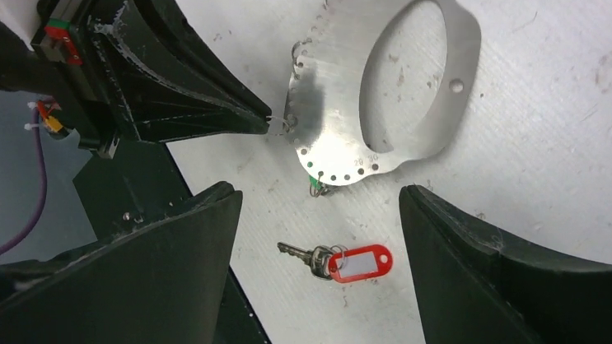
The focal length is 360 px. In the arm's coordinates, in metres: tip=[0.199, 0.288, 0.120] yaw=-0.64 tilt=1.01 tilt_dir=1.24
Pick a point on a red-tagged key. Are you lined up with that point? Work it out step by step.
Red-tagged key: pixel (367, 264)
Spot straight below the gripper: (391, 183)
Offset right in the image ≈ -0.016 m
Offset up in the image ≈ -0.058 m
Image right, in the arm's axes = (cos(yaw), sin(yaw)) = (cos(-0.64), sin(-0.64)) = (0.802, -0.597)
Image up, in the arm's axes = (-sin(yaw), cos(yaw)) = (0.597, 0.802)
Move = offset right × image right + offset up × image up = -0.016 × (0.802, -0.597) + (-0.058) × (0.597, 0.802) = (-0.047, -0.037) m
Goal = tip + move = (0.199, 0.288) + (-0.047, -0.037) = (0.152, 0.251) m
Length of the move = √((-0.047)² + (-0.037)²) = 0.060 m
Lined up (within 0.02 m)? 0.060 ≥ 0.02, so no
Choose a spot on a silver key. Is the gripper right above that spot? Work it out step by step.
Silver key: pixel (314, 258)
Spot straight below the gripper: (391, 183)
Offset right in the image ≈ -0.059 m
Offset up in the image ≈ -0.058 m
Image right, in the arm's axes = (cos(yaw), sin(yaw)) = (cos(-0.64), sin(-0.64)) = (0.802, -0.597)
Image up, in the arm's axes = (-sin(yaw), cos(yaw)) = (0.597, 0.802)
Move = offset right × image right + offset up × image up = -0.059 × (0.802, -0.597) + (-0.058) × (0.597, 0.802) = (-0.082, -0.011) m
Goal = tip + move = (0.199, 0.288) + (-0.082, -0.011) = (0.117, 0.277) m
Length of the move = √((-0.082)² + (-0.011)²) = 0.083 m
Lined up (within 0.02 m)? 0.083 ≥ 0.02, so no
